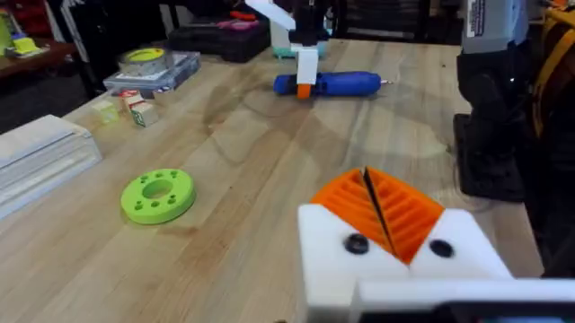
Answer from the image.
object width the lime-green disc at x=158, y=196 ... 0.088 meters
